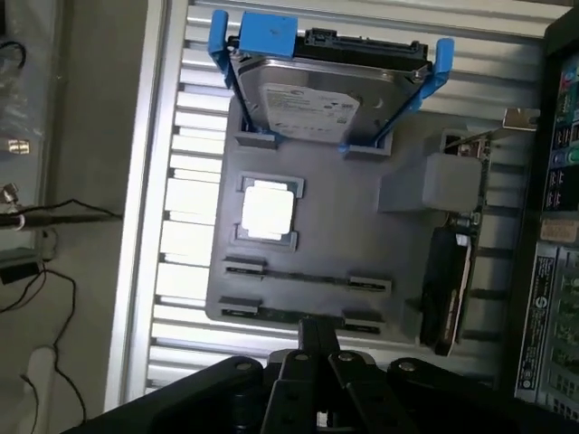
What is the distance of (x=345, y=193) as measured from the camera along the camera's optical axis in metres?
0.321

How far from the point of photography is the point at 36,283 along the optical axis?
4.026 feet

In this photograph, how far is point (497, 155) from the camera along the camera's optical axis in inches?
12.92

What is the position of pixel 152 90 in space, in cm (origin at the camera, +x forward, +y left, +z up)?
(32.7, 12.6, 12.1)

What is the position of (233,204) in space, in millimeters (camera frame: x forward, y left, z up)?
(322, 50, 15)

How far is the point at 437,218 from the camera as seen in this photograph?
321 mm

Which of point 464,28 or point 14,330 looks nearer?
point 464,28

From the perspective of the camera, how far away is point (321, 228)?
0.321 m

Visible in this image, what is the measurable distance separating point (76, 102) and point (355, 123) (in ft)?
4.045

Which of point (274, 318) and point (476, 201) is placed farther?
point (274, 318)

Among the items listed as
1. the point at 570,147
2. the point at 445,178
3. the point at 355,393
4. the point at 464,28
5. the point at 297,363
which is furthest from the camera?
the point at 464,28

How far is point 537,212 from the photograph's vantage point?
0.310m

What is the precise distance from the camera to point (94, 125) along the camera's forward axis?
1.169 m

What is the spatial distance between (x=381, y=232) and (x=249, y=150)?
0.461 ft

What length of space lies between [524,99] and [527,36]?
0.058m

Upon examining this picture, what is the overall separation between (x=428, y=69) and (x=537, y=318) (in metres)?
0.260

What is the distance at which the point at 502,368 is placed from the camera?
1.033 feet

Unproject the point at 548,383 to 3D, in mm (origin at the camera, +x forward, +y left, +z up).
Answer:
(302, -223, -140)

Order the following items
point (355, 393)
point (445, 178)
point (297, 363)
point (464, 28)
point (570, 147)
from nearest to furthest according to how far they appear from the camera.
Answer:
1. point (355, 393)
2. point (297, 363)
3. point (445, 178)
4. point (570, 147)
5. point (464, 28)

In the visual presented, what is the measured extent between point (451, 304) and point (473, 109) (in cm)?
18.8

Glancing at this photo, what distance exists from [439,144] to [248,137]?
0.505 feet

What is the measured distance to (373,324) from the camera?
11.90 inches

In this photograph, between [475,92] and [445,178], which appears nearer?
[445,178]
